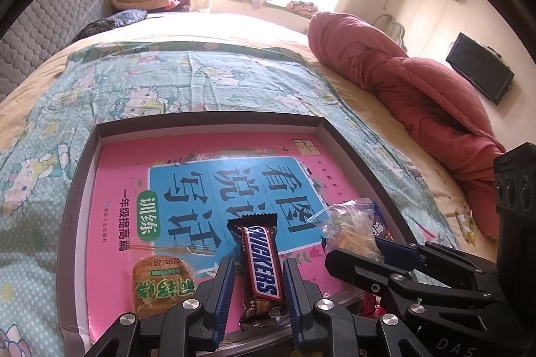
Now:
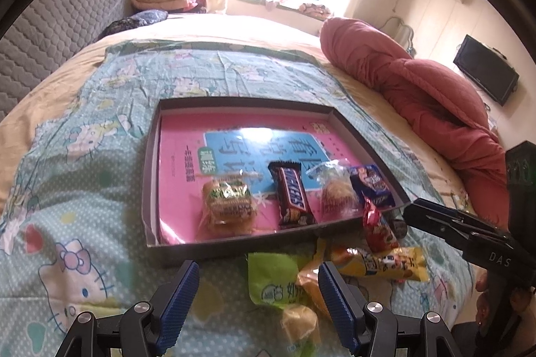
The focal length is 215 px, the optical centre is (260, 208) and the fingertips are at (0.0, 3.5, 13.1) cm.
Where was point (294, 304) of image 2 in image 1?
out of view
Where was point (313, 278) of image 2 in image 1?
out of view
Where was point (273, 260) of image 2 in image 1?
out of view
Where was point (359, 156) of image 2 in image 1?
[356, 185]
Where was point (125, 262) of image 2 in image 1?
out of view
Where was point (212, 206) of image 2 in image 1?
[138, 310]
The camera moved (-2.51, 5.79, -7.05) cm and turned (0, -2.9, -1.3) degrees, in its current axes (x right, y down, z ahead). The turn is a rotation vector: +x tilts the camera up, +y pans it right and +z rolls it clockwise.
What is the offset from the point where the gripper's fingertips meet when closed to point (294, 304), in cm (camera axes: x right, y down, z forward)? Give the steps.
In image 1: out of view, so can't triangulate
Depth by eye ≈ 14.8 cm
Right of the camera ≈ 2.5 cm
Down from the camera ≈ 7.2 cm
From the fingertips = (right, down, depth) - fingertips = (2.5, 7.2, 14.8) - (0.0, 3.5, 13.1) = (2.5, 3.7, 1.7) cm
Between the fingers? no
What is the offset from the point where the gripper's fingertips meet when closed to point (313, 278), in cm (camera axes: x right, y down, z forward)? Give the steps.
In image 1: out of view, so can't triangulate
Depth by eye ≈ 15.7 cm
Right of the camera ≈ 4.0 cm
Down from the camera ≈ 5.4 cm
From the fingertips = (right, down, depth) - fingertips = (4.0, 5.4, 15.7) - (0.0, 3.5, 13.1) = (4.0, 1.9, 2.6) cm
Between the fingers? no
